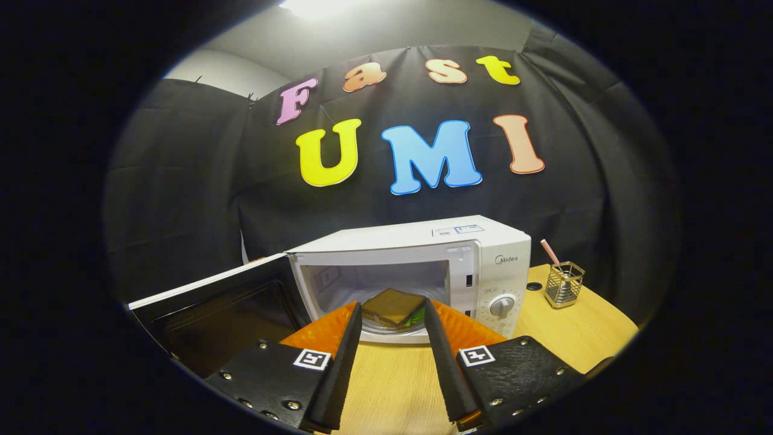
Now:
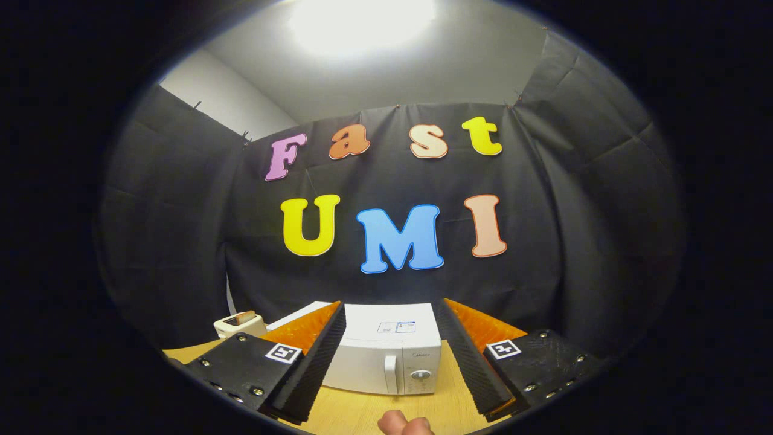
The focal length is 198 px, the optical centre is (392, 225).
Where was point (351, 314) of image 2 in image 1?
[387, 231]
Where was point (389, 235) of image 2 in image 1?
[419, 151]
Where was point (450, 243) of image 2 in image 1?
[486, 160]
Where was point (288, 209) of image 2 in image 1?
[304, 143]
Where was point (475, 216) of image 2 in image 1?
[507, 133]
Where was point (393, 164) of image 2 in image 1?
[413, 89]
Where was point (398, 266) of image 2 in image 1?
[433, 183]
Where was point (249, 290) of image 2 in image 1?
[266, 244]
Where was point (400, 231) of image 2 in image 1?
[430, 145]
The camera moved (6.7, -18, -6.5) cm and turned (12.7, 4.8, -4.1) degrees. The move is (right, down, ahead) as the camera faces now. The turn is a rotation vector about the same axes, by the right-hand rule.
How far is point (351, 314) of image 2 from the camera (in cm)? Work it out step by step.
In image 1: (387, 231)
Lens distortion: too large to triangulate
Depth by eye ≈ 49.5 cm
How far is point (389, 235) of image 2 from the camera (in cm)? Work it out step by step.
In image 1: (419, 151)
Lens distortion: too large to triangulate
Depth by eye ≈ 77.1 cm
